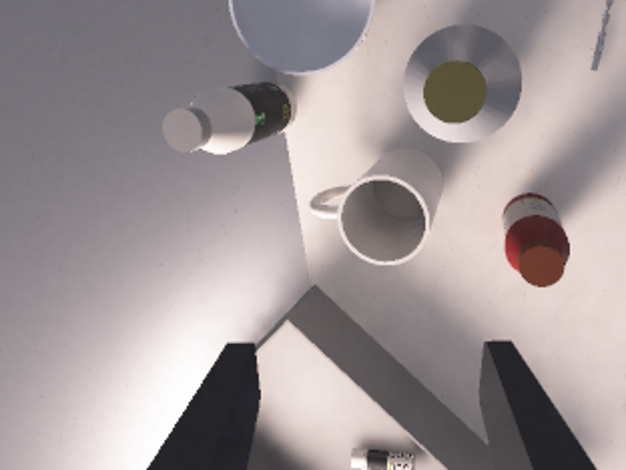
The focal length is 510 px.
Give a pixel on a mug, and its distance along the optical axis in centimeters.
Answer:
[386,207], 48.0 centimeters

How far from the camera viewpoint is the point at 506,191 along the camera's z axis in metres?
0.442

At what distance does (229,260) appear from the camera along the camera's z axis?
0.563 m

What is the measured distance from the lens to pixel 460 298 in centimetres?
49.1

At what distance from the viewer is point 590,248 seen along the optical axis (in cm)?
43.5

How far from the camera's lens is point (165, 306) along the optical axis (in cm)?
61.1

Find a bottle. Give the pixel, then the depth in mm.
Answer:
(462, 83), 233 mm

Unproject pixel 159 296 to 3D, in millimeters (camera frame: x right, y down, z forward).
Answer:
(-169, 64, 609)

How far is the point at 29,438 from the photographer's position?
75.8cm

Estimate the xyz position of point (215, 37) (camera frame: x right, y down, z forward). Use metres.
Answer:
(-0.092, -0.191, 0.484)

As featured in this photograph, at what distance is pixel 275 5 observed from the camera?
17.68 inches

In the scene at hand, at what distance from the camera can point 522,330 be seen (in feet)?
1.579
